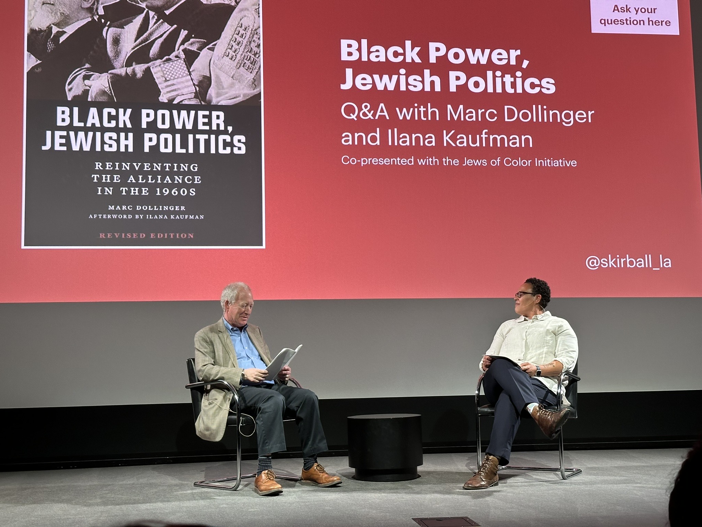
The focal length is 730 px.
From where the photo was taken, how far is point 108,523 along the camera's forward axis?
274 centimetres

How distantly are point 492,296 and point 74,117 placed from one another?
2624mm

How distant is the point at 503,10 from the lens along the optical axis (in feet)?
14.9

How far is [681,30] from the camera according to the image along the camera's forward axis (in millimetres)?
4613

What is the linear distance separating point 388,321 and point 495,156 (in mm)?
1201

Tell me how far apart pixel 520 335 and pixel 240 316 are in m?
1.49

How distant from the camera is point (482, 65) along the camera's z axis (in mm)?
4484

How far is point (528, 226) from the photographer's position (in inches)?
175

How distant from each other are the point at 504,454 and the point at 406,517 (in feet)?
2.71

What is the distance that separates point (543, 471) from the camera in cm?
383

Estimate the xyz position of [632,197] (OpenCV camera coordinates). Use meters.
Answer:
(1.73, -0.41, 4.51)

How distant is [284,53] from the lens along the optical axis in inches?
171

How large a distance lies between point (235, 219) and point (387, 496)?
1.85 meters

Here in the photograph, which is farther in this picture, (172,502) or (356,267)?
(356,267)

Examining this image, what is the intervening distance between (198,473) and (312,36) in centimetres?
259

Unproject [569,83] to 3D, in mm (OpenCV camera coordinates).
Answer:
(1351, -1109, 4531)

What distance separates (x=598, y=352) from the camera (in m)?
4.67

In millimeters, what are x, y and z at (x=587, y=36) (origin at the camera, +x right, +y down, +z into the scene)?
(1473, -1413, 4562)

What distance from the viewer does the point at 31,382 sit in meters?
4.22

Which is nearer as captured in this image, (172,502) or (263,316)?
(172,502)
